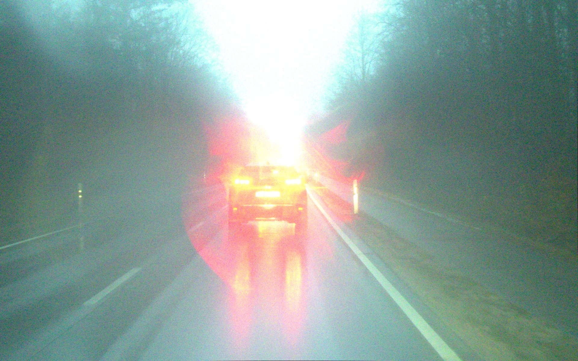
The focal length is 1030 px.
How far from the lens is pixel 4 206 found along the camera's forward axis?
43.0 meters

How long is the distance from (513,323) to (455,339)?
188cm

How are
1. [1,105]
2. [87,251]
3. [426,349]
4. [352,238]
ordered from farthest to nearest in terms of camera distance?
[1,105] > [87,251] > [352,238] > [426,349]

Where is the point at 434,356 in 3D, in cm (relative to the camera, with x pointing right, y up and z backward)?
(124, -151, -870)

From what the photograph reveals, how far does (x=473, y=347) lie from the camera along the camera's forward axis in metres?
9.10

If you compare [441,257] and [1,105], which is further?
[1,105]

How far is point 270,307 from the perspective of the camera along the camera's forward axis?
21.5 metres

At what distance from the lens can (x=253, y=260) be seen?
70.8 ft

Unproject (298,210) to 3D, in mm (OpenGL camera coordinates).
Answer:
(237, -703, -21622)

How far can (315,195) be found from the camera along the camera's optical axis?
21.7 metres

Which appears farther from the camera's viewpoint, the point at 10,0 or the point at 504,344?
the point at 10,0

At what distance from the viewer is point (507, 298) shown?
12.4 m

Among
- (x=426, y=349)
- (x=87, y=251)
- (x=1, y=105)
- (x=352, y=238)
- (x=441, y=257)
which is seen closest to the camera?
(x=426, y=349)

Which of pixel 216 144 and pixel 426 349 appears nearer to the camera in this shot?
pixel 426 349

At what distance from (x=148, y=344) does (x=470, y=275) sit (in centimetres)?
754

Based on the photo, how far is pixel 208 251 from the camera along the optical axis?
70.8ft

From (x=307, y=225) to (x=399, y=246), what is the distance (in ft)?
7.59

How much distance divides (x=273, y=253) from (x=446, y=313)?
36.0 ft

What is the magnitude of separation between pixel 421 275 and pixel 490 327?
4535 millimetres

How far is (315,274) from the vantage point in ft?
71.0

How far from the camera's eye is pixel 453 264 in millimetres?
16478

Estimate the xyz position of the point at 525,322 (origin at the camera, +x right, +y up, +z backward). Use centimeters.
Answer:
(238, -144, -1030)

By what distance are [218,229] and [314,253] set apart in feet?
6.86
